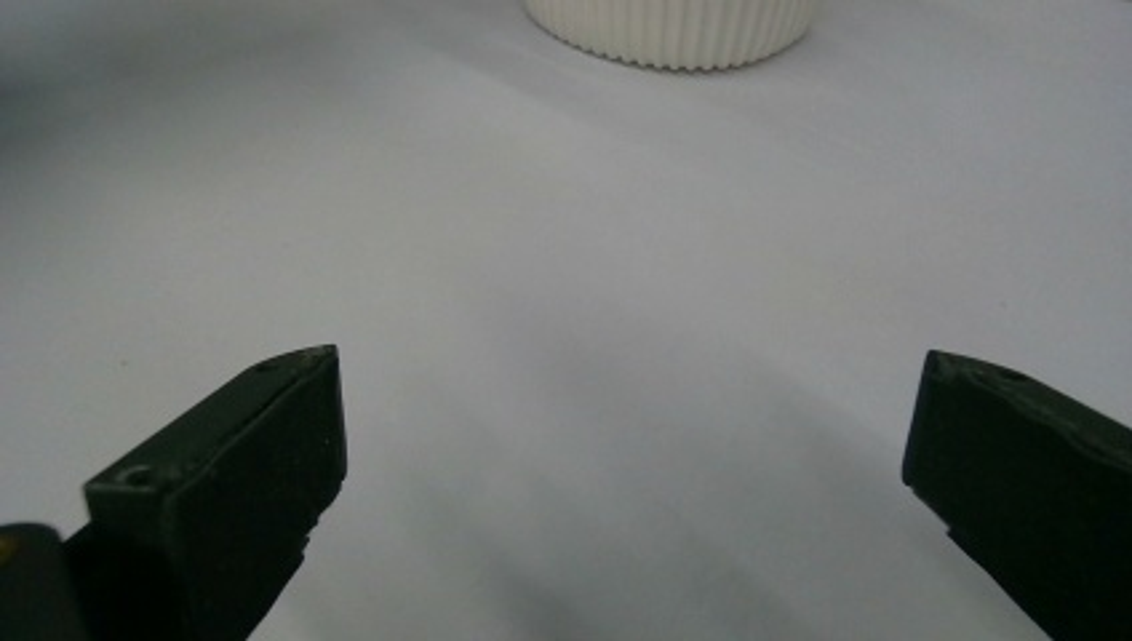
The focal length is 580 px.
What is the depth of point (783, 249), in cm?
18.2
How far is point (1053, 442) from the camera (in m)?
0.065
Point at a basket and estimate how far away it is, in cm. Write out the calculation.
Location: (668, 36)
Edges: (553, 36), (802, 36)
Apparent size = 802 - 553 = 249 px
Real size ≈ 11.1 cm
Depth = focal length * real size / apparent size = 580 * 11.1 / 249 = 25.9 cm
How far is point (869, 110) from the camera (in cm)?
22.9
